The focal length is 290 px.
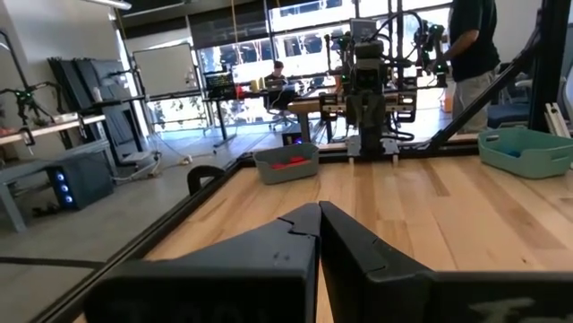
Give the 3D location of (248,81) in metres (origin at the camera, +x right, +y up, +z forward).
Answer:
(-0.586, 1.188, 4.142)

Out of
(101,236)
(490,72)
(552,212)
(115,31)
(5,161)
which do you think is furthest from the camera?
(115,31)

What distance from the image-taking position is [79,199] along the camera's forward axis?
9.482 ft

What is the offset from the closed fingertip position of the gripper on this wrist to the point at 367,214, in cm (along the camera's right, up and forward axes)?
(12.2, -6.6, 38.2)

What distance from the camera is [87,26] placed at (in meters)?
4.211

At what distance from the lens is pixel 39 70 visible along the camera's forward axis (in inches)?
141.11

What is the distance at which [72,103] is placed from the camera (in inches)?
138.59

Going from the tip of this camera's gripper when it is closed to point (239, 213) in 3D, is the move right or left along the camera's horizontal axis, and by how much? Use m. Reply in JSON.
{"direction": "left", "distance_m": 0.107}

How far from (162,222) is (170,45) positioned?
4.732m

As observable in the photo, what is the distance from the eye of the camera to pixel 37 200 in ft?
9.864

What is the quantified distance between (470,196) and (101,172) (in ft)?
11.729

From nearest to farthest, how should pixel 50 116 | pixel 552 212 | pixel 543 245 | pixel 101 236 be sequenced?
pixel 543 245, pixel 552 212, pixel 101 236, pixel 50 116

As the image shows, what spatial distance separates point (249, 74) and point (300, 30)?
0.971 m

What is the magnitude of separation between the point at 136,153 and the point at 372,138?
4.188 metres

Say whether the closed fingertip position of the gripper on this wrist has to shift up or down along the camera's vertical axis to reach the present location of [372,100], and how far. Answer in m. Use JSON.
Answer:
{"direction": "up", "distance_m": 0.139}

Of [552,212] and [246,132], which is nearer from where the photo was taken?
[552,212]

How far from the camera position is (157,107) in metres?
4.781

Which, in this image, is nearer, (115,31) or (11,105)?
(11,105)

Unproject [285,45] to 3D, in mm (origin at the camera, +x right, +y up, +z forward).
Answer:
(-62, 1718, 4179)

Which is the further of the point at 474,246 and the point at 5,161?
the point at 5,161

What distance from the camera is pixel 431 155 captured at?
2.323ft

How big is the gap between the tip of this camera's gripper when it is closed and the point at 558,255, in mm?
397

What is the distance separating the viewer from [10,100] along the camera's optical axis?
2851mm

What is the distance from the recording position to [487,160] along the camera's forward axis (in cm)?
61.4

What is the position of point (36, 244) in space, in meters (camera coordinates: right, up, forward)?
(-2.067, -0.652, 2.341)

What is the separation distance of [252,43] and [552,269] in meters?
4.546

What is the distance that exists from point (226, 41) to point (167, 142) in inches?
74.18
